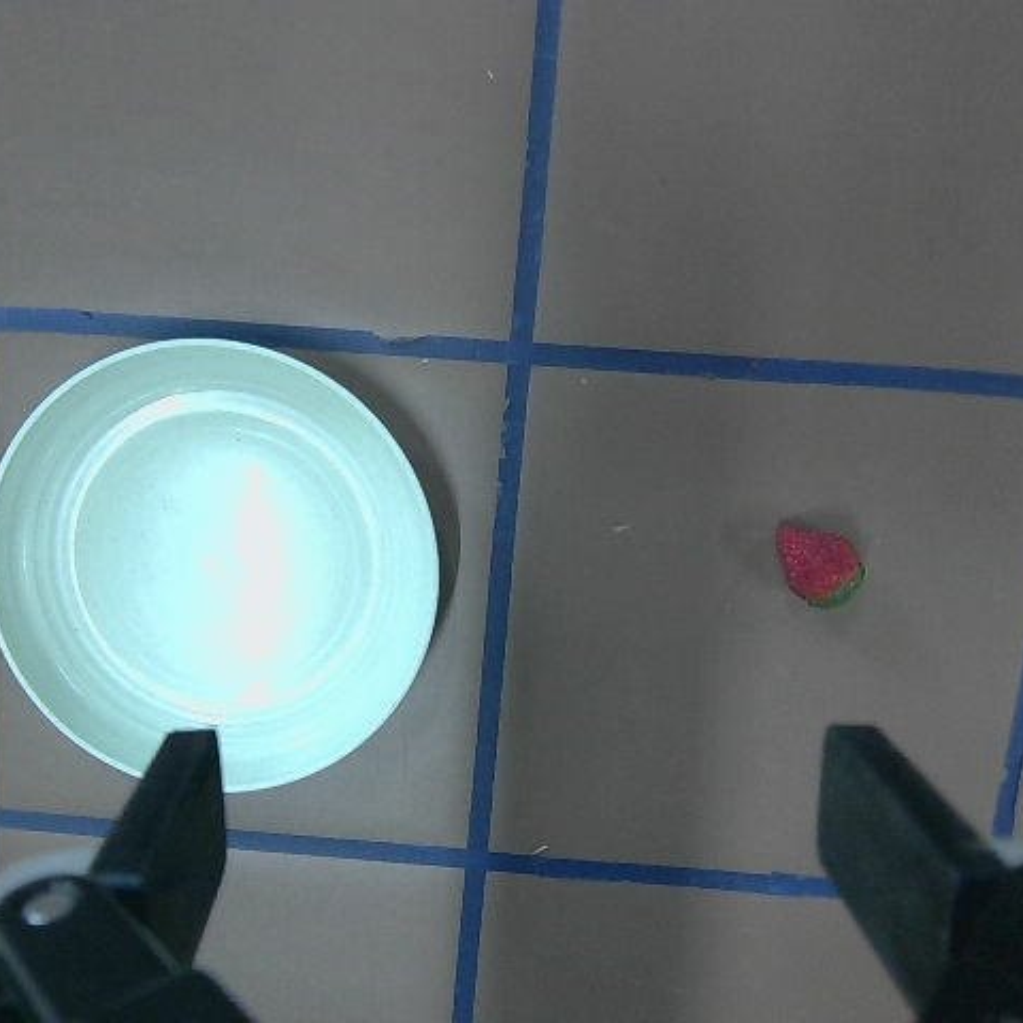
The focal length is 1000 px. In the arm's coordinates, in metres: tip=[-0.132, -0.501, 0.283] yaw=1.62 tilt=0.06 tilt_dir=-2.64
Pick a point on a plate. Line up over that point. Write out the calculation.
Plate: at (209, 533)
Spot straight below the gripper: (504, 497)
Error right in the picture ≈ -0.130 m
Error up in the picture ≈ -0.015 m
Picture right, in the arm's axes = (cos(yaw), sin(yaw)) = (cos(1.62), sin(1.62)) = (-0.049, 0.999)
Picture up, in the arm's axes = (-sin(yaw), cos(yaw)) = (-0.999, -0.049)
Move = error right × picture right + error up × picture up = -0.130 × (-0.049, 0.999) + (-0.015) × (-0.999, -0.049) = (0.021, -0.129) m
New position = tip + move = (-0.132, -0.501) + (0.021, -0.129) = (-0.111, -0.630) m
Distance to move = √(0.021² + (-0.129)²) = 0.131 m
Already lined up (within 0.02 m)? 0.131 ≥ 0.02, so no
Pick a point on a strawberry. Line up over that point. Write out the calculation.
Strawberry: at (821, 563)
Spot straight below the gripper: (504, 497)
Error right in the picture ≈ 0.129 m
Error up in the picture ≈ -0.025 m
Picture right, in the arm's axes = (cos(yaw), sin(yaw)) = (cos(1.62), sin(1.62)) = (-0.049, 0.999)
Picture up, in the arm's axes = (-sin(yaw), cos(yaw)) = (-0.999, -0.049)
Move = error right × picture right + error up × picture up = 0.129 × (-0.049, 0.999) + (-0.025) × (-0.999, -0.049) = (0.019, 0.130) m
New position = tip + move = (-0.132, -0.501) + (0.019, 0.130) = (-0.113, -0.371) m
Distance to move = √(0.019² + 0.130²) = 0.131 m
Already lined up (within 0.02 m)? 0.131 ≥ 0.02, so no
